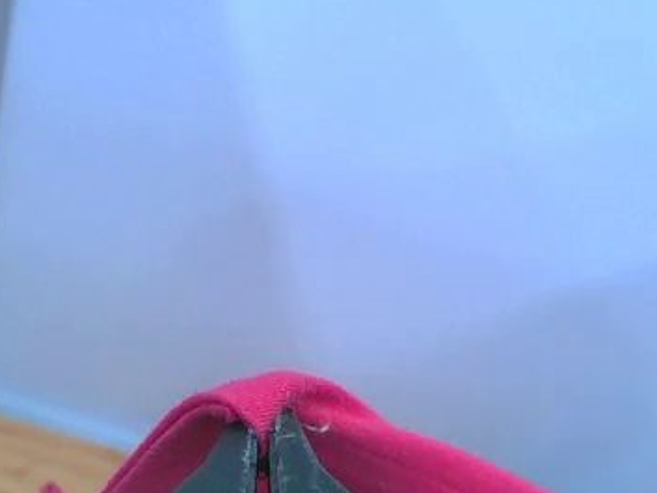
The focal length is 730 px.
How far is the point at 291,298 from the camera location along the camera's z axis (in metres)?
0.87

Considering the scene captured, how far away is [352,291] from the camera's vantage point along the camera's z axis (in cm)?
86.7

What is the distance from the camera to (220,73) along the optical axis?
75.9 centimetres

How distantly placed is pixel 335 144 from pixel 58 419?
51.6 cm

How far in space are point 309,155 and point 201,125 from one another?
0.12 m

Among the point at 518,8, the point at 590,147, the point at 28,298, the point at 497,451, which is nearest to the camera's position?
the point at 518,8

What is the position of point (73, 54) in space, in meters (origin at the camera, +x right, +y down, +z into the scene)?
(-0.262, -0.196, 0.748)

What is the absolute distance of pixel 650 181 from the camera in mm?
817

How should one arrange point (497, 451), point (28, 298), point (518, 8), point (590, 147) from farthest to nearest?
point (497, 451), point (28, 298), point (590, 147), point (518, 8)

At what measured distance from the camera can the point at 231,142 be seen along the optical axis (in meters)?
0.79

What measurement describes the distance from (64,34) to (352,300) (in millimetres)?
428

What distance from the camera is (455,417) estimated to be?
0.94 metres

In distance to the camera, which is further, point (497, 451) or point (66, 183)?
point (497, 451)

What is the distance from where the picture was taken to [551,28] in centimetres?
74.9

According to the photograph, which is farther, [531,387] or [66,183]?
[531,387]

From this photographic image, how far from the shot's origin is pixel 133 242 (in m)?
0.84

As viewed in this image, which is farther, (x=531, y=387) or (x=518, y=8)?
(x=531, y=387)

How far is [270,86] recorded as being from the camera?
76.6cm

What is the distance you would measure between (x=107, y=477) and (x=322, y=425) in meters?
0.82

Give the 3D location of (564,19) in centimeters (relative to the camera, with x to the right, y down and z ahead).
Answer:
(22.7, -21.7, 74.6)

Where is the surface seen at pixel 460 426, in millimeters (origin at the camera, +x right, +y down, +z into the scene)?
(173, 238, 952)

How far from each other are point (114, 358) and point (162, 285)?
0.419 feet
